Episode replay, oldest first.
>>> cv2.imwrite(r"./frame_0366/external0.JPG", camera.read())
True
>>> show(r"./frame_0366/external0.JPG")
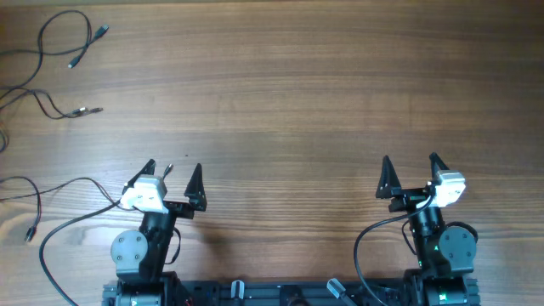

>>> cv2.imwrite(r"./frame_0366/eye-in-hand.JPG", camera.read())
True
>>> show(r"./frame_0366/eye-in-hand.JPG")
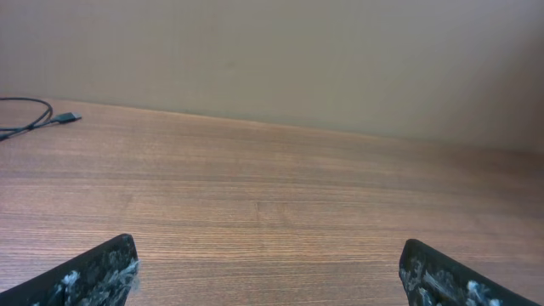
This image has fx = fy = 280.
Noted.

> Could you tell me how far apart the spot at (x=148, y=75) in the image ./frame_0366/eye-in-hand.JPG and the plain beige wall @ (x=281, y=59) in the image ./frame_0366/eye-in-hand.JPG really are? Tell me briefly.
Around 273 mm, point to point.
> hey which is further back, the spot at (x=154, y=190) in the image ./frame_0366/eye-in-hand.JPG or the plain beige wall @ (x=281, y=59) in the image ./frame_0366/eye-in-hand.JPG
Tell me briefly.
I think the plain beige wall @ (x=281, y=59) in the image ./frame_0366/eye-in-hand.JPG.
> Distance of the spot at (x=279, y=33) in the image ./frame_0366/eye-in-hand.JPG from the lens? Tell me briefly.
The depth is 550 mm.
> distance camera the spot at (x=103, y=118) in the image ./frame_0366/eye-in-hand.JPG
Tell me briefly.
508 mm or so.
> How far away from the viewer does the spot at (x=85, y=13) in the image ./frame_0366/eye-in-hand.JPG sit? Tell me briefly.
Roughly 484 mm.
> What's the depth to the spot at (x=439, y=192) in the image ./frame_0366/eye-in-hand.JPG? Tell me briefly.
Close to 514 mm.
